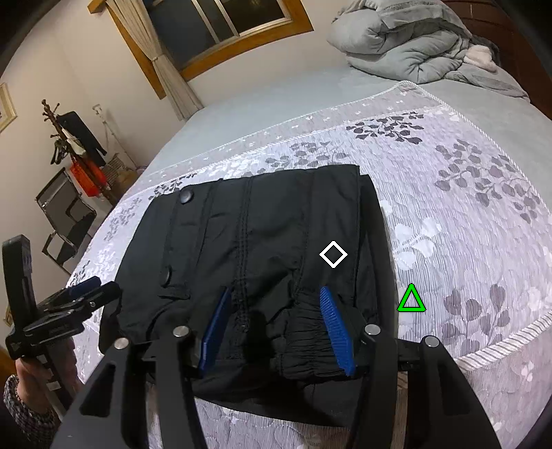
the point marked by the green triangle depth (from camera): 15.9 centimeters
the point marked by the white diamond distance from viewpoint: 12.9 centimeters
